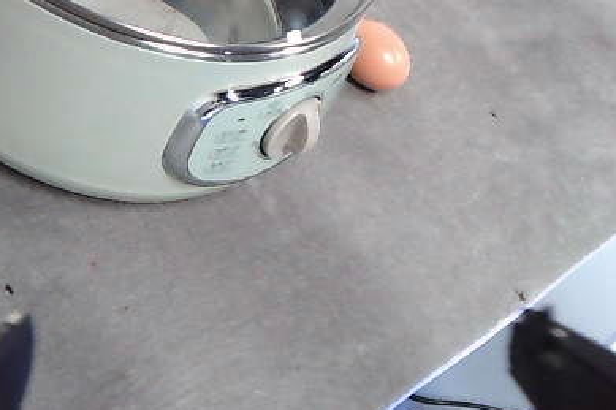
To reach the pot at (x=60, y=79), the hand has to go left.
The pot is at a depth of 11.9in.
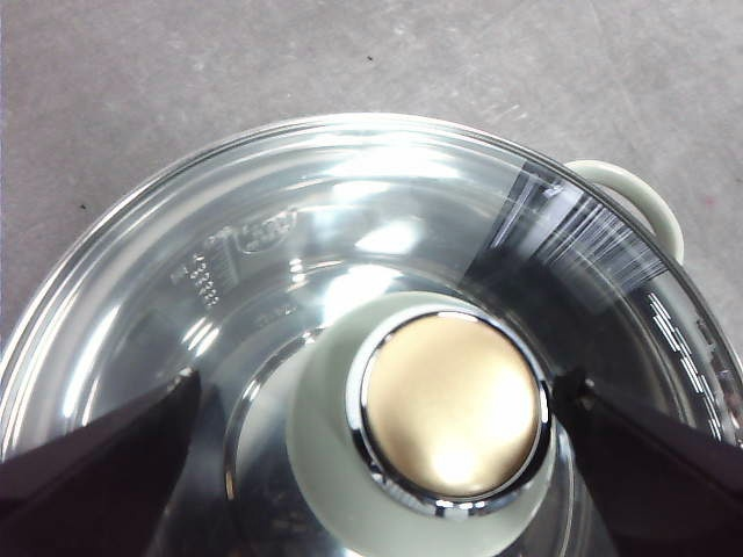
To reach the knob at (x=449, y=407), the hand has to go right.
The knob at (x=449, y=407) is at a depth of 4.5in.
